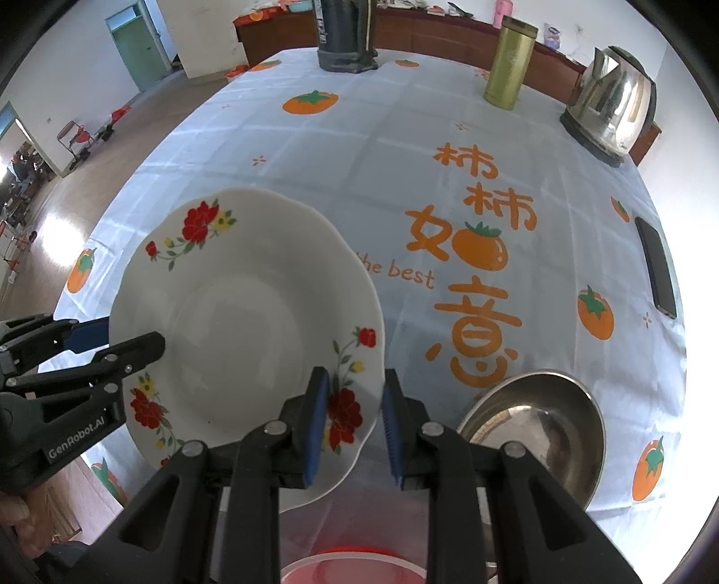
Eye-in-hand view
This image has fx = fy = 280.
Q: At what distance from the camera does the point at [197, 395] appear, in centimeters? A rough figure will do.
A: 15cm
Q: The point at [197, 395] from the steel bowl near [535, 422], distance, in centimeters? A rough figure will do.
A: 22cm
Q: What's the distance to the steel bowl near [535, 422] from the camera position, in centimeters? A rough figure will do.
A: 15cm
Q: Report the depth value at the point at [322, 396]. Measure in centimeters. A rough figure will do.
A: 10cm
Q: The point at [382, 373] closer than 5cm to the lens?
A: no
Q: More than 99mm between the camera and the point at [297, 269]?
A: yes
